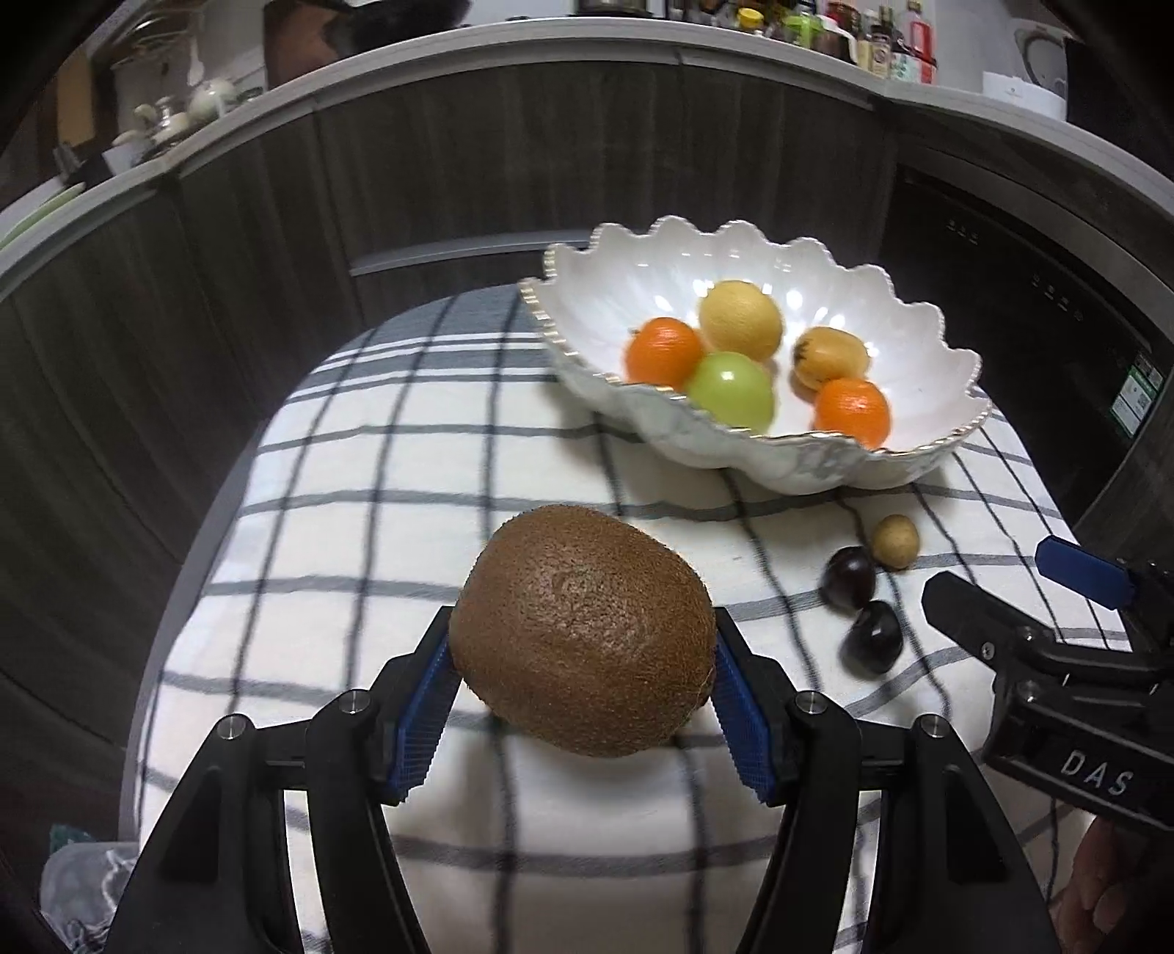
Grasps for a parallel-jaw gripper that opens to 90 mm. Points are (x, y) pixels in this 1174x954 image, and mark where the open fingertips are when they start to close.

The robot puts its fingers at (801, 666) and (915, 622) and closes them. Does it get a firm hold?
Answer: Yes

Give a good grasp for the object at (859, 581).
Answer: [[798, 636], [900, 600]]

